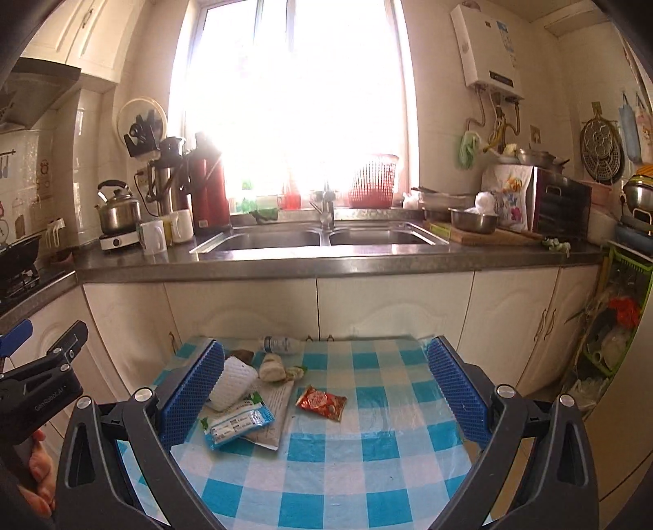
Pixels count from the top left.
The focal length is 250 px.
more distant of the trash @ column 240, row 391 / pixel column 326, row 53:
pixel column 326, row 53
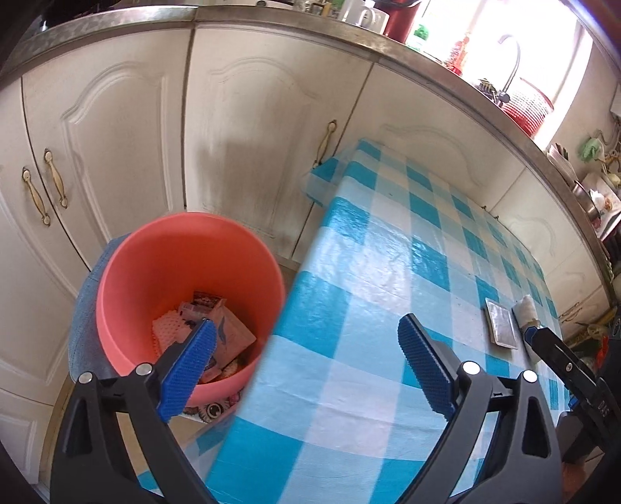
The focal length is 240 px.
more distant of pixel column 233, row 251 / the bin @ column 186, row 279:
bin @ column 186, row 279
